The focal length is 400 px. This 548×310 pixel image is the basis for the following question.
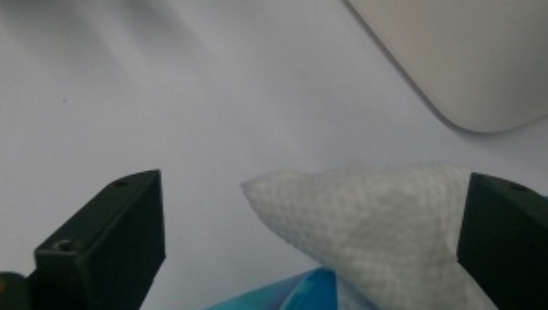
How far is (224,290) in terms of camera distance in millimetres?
200

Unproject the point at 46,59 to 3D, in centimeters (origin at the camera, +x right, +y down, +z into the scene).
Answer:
(-15.6, -6.6, 27.4)

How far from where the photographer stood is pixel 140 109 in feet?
0.835

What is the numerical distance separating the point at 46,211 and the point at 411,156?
0.698 ft

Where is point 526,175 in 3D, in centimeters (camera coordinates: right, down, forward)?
(15.1, 1.2, 23.7)

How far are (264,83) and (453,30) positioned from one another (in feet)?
0.385

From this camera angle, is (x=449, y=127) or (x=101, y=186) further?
(x=449, y=127)

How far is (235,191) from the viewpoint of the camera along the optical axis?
22.7 cm

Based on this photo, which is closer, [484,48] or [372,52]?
[484,48]

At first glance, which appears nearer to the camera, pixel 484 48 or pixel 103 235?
pixel 103 235

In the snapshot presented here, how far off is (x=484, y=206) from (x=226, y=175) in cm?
16.3

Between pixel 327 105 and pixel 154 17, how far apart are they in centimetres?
14.5

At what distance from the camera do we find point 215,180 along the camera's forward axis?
231mm

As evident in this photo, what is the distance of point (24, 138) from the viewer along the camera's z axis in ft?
0.794

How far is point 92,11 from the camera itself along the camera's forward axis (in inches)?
11.72

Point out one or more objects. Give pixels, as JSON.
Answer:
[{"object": "wipe", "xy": [380, 226]}]

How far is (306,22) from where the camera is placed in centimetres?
29.6

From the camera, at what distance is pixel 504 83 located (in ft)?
0.647
